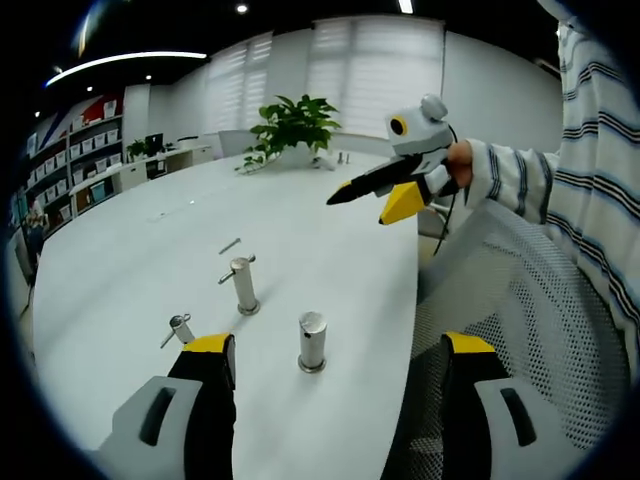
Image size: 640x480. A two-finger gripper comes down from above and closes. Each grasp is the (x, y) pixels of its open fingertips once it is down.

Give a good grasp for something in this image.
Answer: [[211, 302], [260, 277]]

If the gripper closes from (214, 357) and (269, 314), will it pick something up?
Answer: No

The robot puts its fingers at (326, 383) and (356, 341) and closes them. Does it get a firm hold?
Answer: No

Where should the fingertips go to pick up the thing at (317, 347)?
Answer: [[285, 341], [337, 344]]

